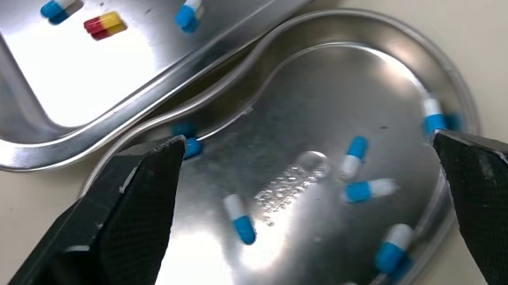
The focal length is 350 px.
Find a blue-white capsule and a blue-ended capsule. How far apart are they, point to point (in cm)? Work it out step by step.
Blue-white capsule: pixel (237, 213), depth: about 14.8 cm
Blue-ended capsule: pixel (352, 163), depth: about 15.5 cm
Gap across the image: about 5.5 cm
Depth gap = 15.5 - 14.8 = 0.7 cm
Total distance = sqrt(gap across the image^2 + depth gap^2) = sqrt(5.5^2 + 0.7^2) = 5.5 cm
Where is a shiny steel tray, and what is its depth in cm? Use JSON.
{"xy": [336, 75], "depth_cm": 16.9}
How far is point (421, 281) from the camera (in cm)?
12.1
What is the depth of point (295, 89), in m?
0.17
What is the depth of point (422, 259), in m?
0.12
